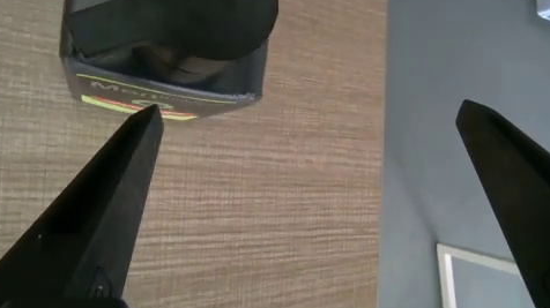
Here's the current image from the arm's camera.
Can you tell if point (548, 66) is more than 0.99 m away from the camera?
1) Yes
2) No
1
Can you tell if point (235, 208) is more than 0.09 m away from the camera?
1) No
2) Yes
2
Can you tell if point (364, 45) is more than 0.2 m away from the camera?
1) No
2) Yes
2
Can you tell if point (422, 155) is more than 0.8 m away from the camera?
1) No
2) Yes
2
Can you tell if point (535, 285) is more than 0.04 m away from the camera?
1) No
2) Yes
2
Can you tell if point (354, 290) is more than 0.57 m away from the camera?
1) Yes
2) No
2
